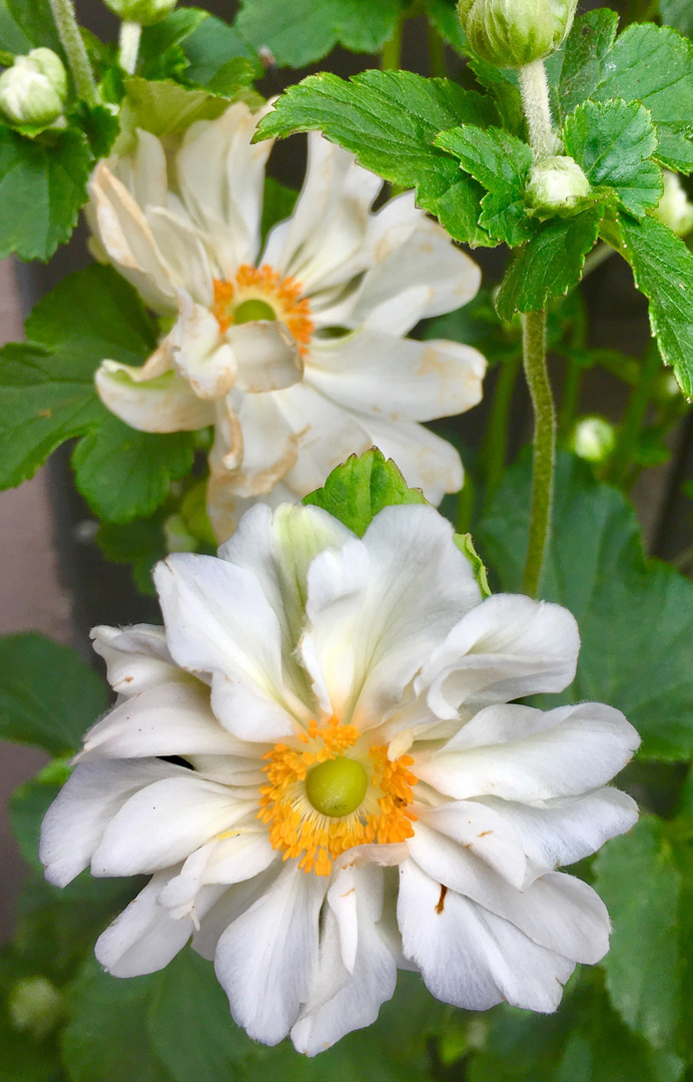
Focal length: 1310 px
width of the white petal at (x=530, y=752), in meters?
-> 0.012 meters
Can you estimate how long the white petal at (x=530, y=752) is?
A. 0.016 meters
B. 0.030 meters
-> B
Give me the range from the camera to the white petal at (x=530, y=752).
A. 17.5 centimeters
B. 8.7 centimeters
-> A
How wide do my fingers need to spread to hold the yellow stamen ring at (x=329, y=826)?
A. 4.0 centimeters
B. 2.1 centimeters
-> B
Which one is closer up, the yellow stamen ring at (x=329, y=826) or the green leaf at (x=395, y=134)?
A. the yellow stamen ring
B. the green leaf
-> B
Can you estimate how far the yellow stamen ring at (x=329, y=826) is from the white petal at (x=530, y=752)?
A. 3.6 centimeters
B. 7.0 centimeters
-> A
